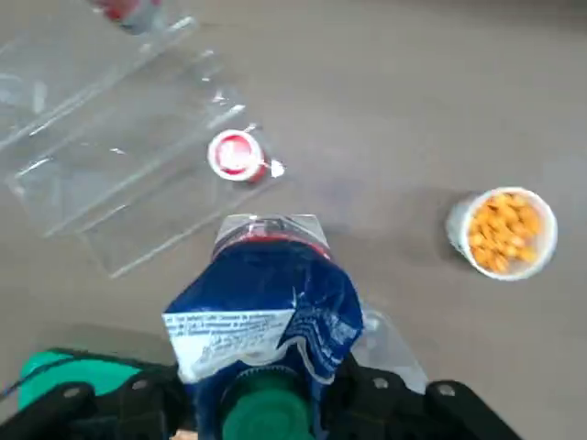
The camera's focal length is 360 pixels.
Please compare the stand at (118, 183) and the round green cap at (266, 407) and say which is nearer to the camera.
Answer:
The round green cap.
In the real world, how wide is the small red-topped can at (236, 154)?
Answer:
Around 6 centimeters.
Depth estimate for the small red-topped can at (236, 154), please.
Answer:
Around 39 centimeters.
